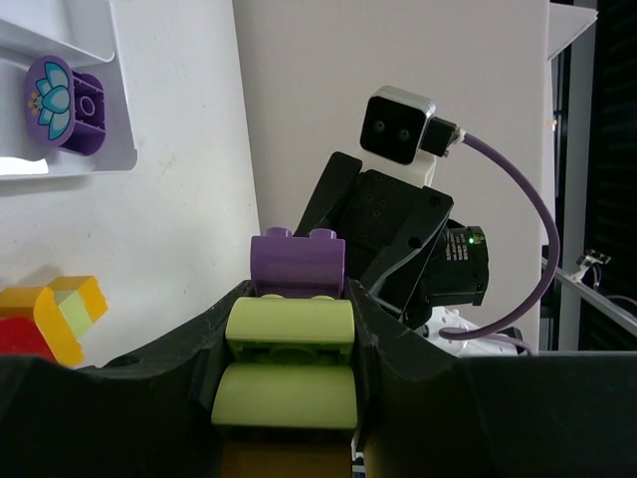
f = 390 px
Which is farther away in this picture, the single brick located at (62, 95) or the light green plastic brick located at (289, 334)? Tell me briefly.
Farther: the single brick
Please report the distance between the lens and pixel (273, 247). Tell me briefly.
Approximately 14.4 centimetres.
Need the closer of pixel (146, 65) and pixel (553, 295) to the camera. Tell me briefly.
That would be pixel (146, 65).
